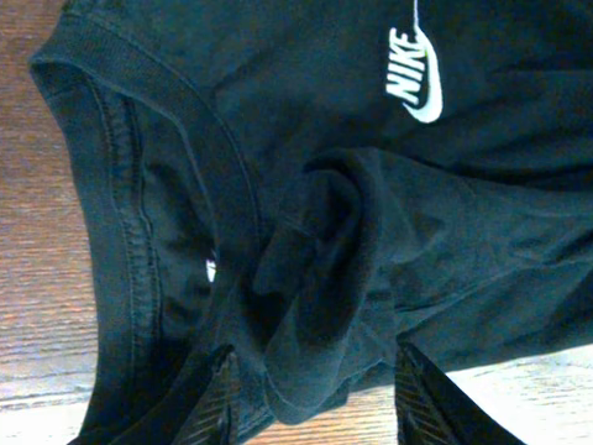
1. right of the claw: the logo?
yes
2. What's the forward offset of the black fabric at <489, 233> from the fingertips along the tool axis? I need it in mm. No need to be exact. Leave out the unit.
79
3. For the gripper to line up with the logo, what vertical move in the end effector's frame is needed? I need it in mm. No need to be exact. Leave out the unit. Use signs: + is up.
57
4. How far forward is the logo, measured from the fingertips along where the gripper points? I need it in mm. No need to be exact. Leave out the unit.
104
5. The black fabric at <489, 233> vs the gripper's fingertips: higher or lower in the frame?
higher
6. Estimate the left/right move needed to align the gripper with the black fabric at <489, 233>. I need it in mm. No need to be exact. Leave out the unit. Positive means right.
72
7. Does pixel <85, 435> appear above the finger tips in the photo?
no
